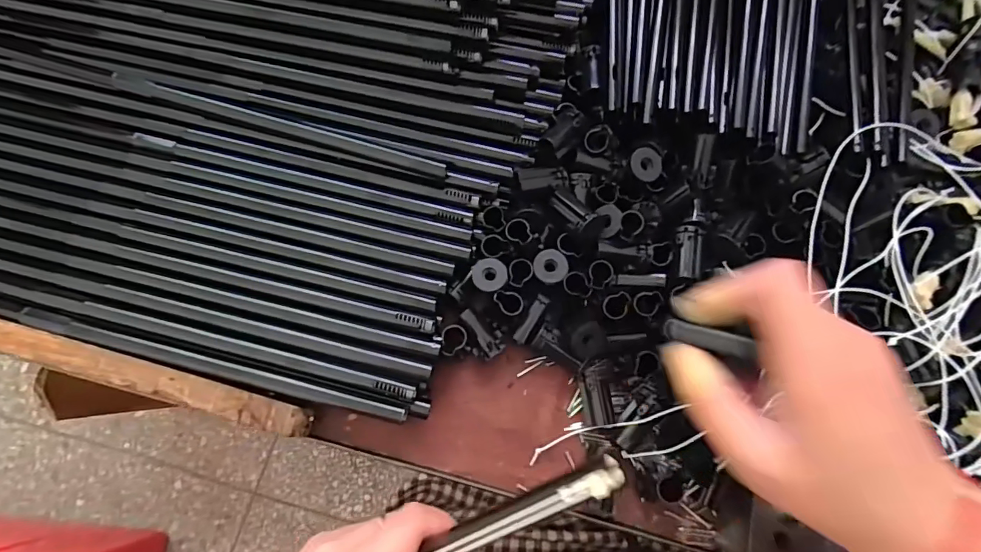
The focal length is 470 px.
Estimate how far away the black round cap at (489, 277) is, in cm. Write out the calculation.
Edge pixels: (471, 274), (508, 274)
Real size ≈ 2.3 cm
Size in the image = 508 - 471 = 37 px
Distance from the camera = focal length · real size / size in the image = 470 · 2.3 / 37 = 29.2 cm
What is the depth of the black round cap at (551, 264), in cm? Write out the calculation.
Edge pixels: (532, 266), (569, 267)
Real size ≈ 2.3 cm
Size in the image = √((569 - 532)² + (267 - 266)²) = 37 px
Distance from the camera = focal length · real size / size in the image = 470 · 2.3 / 37 = 29.2 cm
